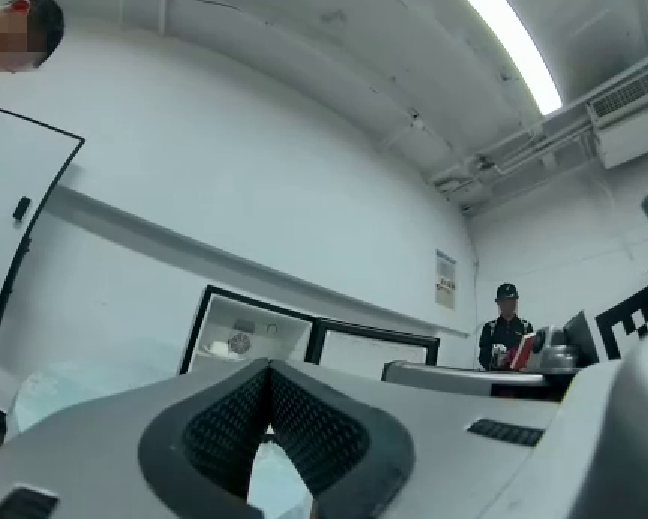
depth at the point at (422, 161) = 2.31 meters
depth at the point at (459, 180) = 2.43 meters
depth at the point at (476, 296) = 2.65 meters
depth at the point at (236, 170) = 1.24 meters
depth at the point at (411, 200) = 2.22 meters
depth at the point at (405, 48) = 1.39 meters
